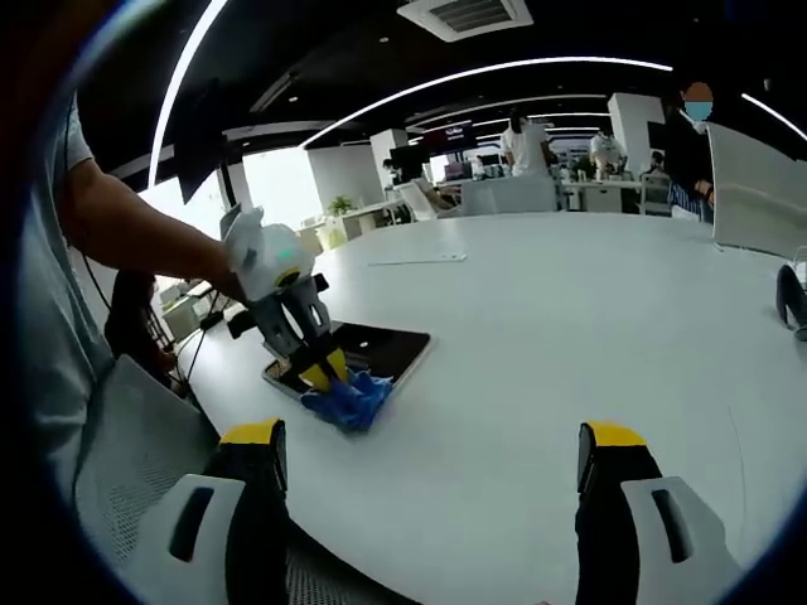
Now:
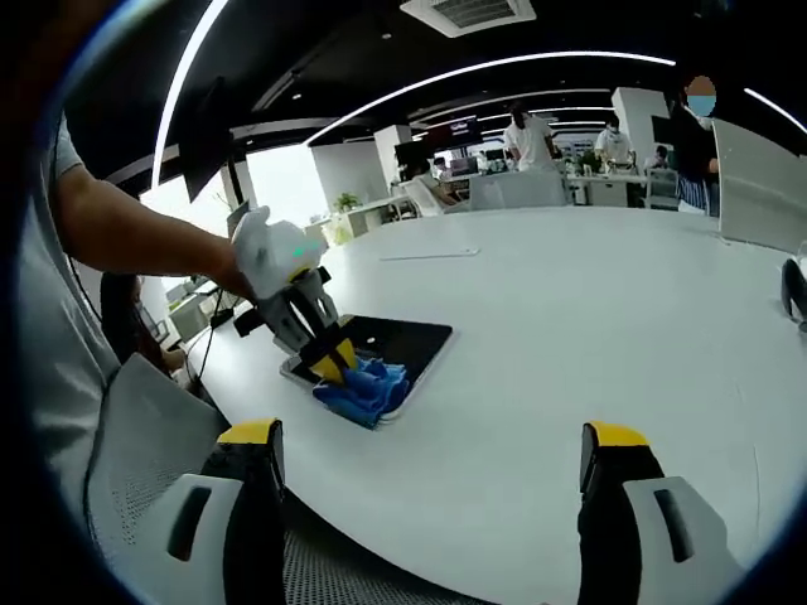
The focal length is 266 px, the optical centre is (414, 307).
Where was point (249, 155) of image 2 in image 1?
[245, 157]
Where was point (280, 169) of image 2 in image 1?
[278, 171]
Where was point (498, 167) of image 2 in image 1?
[494, 172]
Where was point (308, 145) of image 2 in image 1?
[304, 148]
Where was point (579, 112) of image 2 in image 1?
[575, 118]
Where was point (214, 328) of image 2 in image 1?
[205, 330]
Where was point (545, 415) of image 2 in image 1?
[531, 426]
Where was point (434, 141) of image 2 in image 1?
[429, 146]
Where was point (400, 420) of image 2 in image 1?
[385, 429]
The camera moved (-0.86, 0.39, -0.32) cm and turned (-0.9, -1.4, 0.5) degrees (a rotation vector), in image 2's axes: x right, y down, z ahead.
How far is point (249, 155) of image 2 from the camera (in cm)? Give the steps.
Same point in image 1: (245, 157)
Lens distortion: too large to triangulate
Depth by eye ~ 306.1 cm
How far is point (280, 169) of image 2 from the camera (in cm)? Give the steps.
Same point in image 1: (278, 171)
Lens distortion: too large to triangulate
Depth by eye ~ 355.6 cm
